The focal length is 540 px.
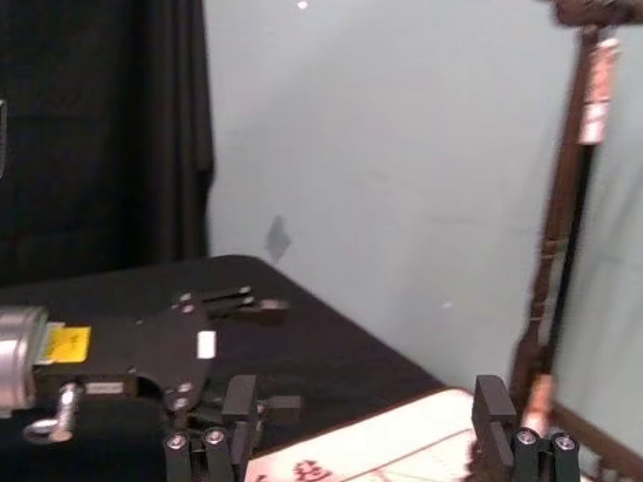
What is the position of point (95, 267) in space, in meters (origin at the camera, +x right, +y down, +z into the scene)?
(-0.350, 0.041, 0.851)

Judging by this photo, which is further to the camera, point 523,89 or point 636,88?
point 523,89

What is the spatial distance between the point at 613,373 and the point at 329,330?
28.6 cm

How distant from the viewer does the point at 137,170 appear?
2.799 feet

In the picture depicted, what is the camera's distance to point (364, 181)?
60.4cm

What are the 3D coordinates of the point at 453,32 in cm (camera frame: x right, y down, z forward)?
(12.2, -19.4, 48.6)

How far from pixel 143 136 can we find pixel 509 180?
0.58 metres

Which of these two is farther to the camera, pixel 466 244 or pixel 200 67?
pixel 200 67

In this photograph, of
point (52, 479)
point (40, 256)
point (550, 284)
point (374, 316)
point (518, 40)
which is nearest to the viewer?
point (550, 284)

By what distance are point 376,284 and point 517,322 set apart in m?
0.17

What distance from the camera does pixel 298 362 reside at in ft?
1.79

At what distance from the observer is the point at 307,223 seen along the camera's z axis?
69.4cm

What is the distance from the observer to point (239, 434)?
5.72 inches

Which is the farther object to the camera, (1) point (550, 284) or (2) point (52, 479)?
(2) point (52, 479)

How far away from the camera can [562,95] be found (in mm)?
416

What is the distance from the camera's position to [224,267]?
2.377ft

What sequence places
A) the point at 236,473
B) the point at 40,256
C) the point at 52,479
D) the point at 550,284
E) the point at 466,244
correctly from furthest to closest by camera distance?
1. the point at 40,256
2. the point at 466,244
3. the point at 52,479
4. the point at 550,284
5. the point at 236,473

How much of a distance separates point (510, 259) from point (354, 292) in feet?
0.71

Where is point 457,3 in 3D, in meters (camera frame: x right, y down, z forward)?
(0.124, -0.217, 0.477)

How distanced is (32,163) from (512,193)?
2.100ft

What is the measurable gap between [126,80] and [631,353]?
74.2 cm

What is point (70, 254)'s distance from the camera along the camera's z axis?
0.82 m

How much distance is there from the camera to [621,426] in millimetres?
414
